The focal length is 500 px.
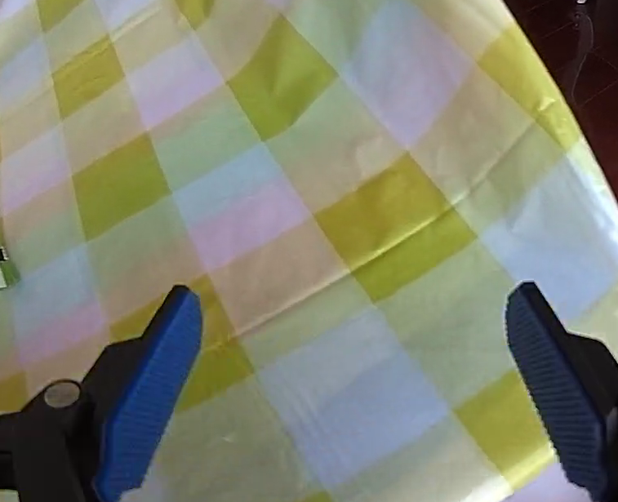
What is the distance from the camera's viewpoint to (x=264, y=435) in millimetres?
192

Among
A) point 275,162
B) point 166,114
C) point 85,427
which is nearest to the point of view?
point 85,427

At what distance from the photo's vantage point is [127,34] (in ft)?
1.07

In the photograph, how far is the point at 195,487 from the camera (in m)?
0.18

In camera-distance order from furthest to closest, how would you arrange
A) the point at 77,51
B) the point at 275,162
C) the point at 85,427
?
the point at 77,51
the point at 275,162
the point at 85,427

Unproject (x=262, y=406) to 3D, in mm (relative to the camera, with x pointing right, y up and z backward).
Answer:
(-20, -64, -199)

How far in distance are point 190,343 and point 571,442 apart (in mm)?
82

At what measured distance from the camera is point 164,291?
234 mm

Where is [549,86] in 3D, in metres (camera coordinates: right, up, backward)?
(0.101, 0.067, -0.186)

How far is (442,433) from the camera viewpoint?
0.18m

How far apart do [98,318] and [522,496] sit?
0.27 metres

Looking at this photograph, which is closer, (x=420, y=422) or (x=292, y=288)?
(x=420, y=422)

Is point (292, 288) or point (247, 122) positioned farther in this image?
point (247, 122)

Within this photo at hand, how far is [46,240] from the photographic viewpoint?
0.26 meters

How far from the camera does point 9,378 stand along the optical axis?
0.22 meters

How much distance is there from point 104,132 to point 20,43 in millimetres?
171

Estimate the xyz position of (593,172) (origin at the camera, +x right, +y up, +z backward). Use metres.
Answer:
(0.118, 0.029, -0.184)

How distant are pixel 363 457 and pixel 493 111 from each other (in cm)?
15.2

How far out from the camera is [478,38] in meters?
0.19

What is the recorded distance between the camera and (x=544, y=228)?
0.660 ft

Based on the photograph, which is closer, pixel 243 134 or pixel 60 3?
pixel 243 134

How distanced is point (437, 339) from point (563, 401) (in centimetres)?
11.8

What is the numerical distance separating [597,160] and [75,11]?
1.00 m
